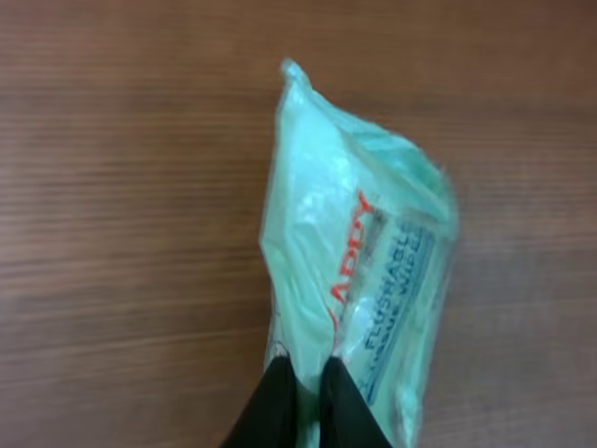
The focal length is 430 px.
farthest of the spot at (x=299, y=156) and the spot at (x=523, y=164)	the spot at (x=523, y=164)
the spot at (x=222, y=128) camera depth	0.141 m
the spot at (x=585, y=117) depth (from camera)	0.180 m
the spot at (x=447, y=66) or the spot at (x=331, y=398) in front	the spot at (x=331, y=398)
